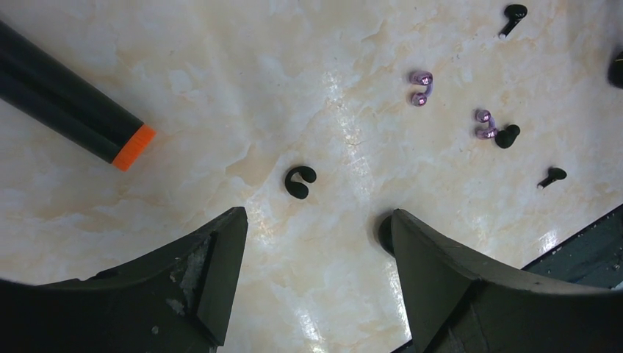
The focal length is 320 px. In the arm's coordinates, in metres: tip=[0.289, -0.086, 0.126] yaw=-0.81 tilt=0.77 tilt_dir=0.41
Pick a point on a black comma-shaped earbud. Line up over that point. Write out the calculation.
Black comma-shaped earbud: at (297, 189)
Spot straight below the gripper: (272, 179)
Error right in the picture ≈ 0.019 m
Error up in the picture ≈ -0.007 m
Picture right, in the arm's axes = (cos(yaw), sin(yaw)) = (cos(-0.81), sin(-0.81)) = (0.689, -0.724)
Picture up, in the arm's axes = (-sin(yaw), cos(yaw)) = (0.724, 0.689)
Move = error right · picture right + error up · picture up = 0.019 · (0.689, -0.724) + (-0.007) · (0.724, 0.689) = (0.008, -0.019) m
Goal = tip + move = (0.289, -0.086) + (0.008, -0.019) = (0.297, -0.105) m
Distance to move = √(0.008² + (-0.019)²) = 0.021 m
Already lined up (within 0.02 m)? 0.021 ≥ 0.02, so no
